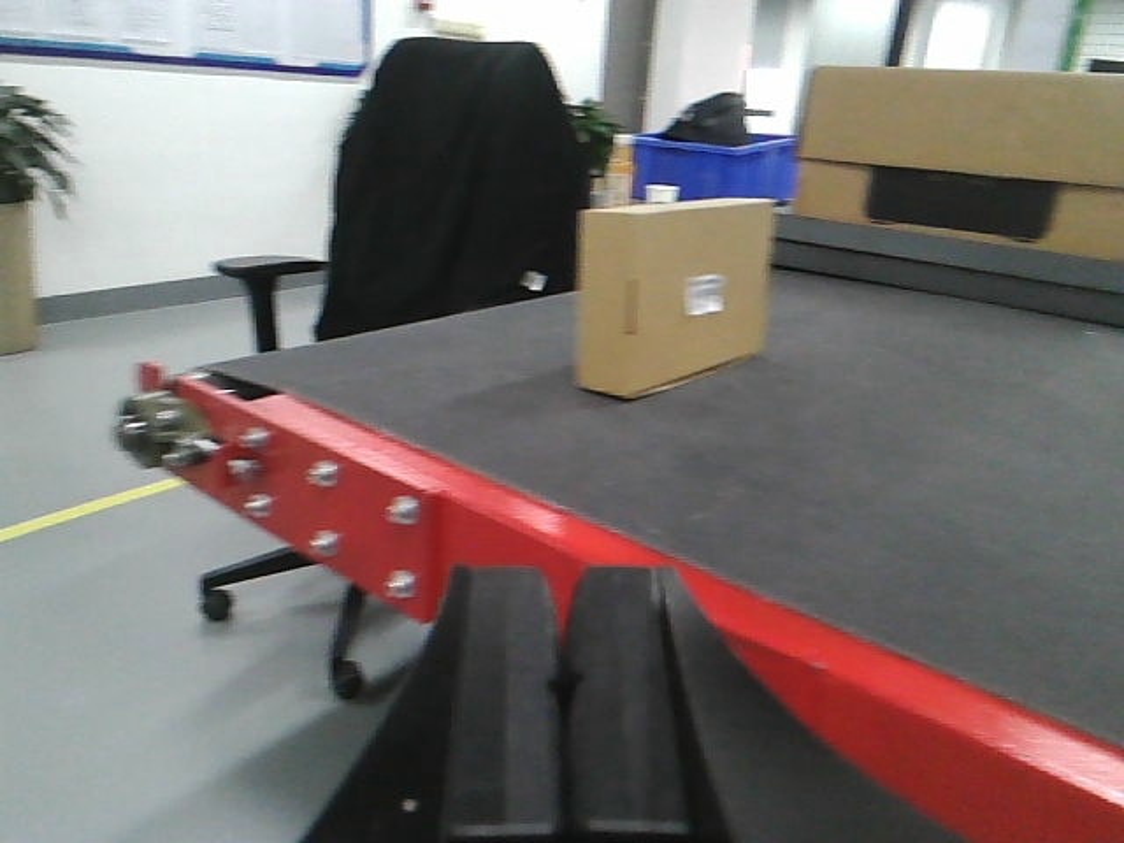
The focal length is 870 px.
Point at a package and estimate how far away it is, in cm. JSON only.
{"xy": [673, 276], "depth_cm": 72.9}
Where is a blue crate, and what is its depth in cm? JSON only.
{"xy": [708, 171], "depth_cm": 209.0}
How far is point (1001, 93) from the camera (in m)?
1.13
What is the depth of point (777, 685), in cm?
37.7
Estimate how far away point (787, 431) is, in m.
0.67
